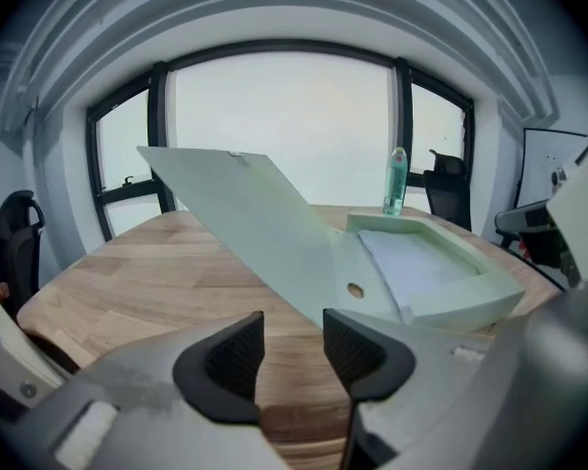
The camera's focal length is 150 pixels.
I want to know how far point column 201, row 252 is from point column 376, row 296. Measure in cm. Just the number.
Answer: 34.0
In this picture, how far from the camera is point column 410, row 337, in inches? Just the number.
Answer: 1.9
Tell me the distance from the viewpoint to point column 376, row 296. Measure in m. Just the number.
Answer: 0.188
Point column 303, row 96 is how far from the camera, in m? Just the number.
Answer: 0.757
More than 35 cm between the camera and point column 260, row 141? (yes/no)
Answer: Yes.
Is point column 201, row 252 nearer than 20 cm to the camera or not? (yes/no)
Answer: No.
